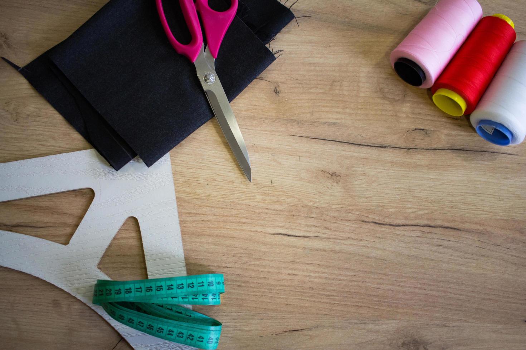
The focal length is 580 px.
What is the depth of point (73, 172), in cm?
51.7
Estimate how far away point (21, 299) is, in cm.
51.0
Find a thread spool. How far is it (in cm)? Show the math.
Position in the image: (474, 65)
Edges: (444, 110), (507, 17)
Size in the image = sqrt((507 - 444)^2 + (110 - 17)^2) = 112 px
Actual size: about 10.5 cm
Depth = focal length * actual size / size in the image = 580 * 10.5 / 112 = 54.4 cm
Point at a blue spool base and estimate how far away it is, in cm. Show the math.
Position in the image: (494, 133)
Edges: (476, 125), (511, 140)
Size in the image = sqrt((511 - 476)^2 + (140 - 125)^2) = 38 px
Actual size: about 3.5 cm
Depth = focal length * actual size / size in the image = 580 * 3.5 / 38 = 53.4 cm
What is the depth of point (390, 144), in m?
0.558
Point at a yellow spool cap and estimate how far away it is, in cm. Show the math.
Position in the image: (449, 102)
Edges: (434, 93), (465, 111)
Size in the image = sqrt((465 - 434)^2 + (111 - 93)^2) = 36 px
Actual size: about 3.4 cm
Depth = focal length * actual size / size in the image = 580 * 3.4 / 36 = 54.8 cm
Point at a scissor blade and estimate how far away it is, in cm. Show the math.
Position in the image: (229, 126)
Edges: (213, 84), (251, 180)
Size in the image = sqrt((251 - 213)^2 + (180 - 84)^2) = 103 px
Actual size: about 9.4 cm
Depth = focal length * actual size / size in the image = 580 * 9.4 / 103 = 52.9 cm
